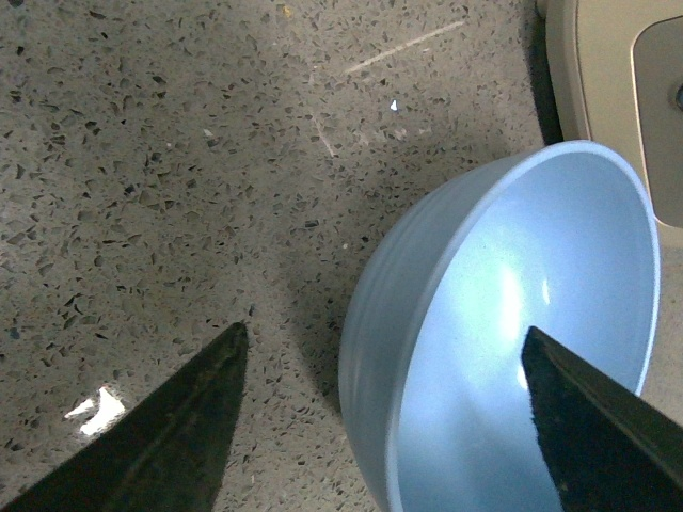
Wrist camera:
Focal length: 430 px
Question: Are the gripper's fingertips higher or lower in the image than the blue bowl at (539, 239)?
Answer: lower

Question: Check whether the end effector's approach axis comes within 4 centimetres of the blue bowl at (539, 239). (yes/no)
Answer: no

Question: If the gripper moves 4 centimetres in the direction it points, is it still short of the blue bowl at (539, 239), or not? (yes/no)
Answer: yes

